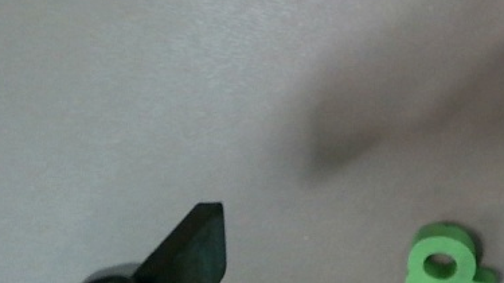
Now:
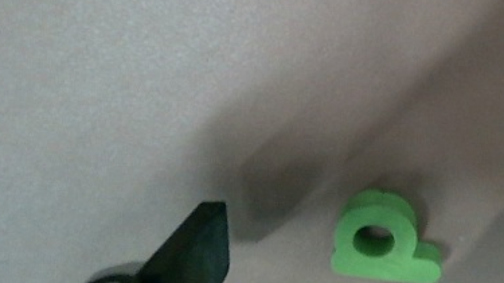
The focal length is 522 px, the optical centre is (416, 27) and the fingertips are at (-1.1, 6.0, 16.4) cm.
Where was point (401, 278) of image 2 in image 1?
out of view
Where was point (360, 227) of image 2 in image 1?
[429, 254]
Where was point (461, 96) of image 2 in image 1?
out of view
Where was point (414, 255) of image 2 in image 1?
[474, 279]
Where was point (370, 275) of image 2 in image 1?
out of view
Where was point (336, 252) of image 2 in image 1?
[409, 274]
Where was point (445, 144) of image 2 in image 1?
[498, 186]
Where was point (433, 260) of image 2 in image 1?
out of view
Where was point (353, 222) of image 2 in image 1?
[423, 250]
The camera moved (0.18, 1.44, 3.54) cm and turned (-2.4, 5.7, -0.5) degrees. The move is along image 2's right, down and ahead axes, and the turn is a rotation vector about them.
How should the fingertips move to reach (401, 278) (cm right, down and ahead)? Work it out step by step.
Match in image 1: out of view, so can't triangulate
Estimated depth ≈ 15.2 cm
Right of the camera = (x - centre x) * depth / focal length = (401 - 416) * 15.2 / 522 = -0.4 cm
Down from the camera = (y - centre y) * depth / focal length = (278 - 27) * 15.2 / 522 = 7.3 cm
From the fingertips = (right, down, depth) - fingertips = (-0.4, 7.3, 15.2) - (-1.1, 6.0, 16.4) = (0.7, 1.3, -1.2) cm
If I closed now, would that point be between the fingertips? maybe
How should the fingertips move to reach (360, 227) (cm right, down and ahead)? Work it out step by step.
Match in image 1: (429, 254)
Lens distortion: small, but there's too little parallax to triangulate reliably
Estimated depth ≈ 14.7 cm
Right of the camera = (x - centre x) * depth / focal length = (360 - 416) * 14.7 / 522 = -1.6 cm
Down from the camera = (y - centre y) * depth / focal length = (227 - 27) * 14.7 / 522 = 5.6 cm
From the fingertips = (right, down, depth) - fingertips = (-1.6, 5.6, 14.7) - (-1.1, 6.0, 16.4) = (-0.5, -0.4, -1.7) cm
If I closed now, would that point be between the fingertips? yes
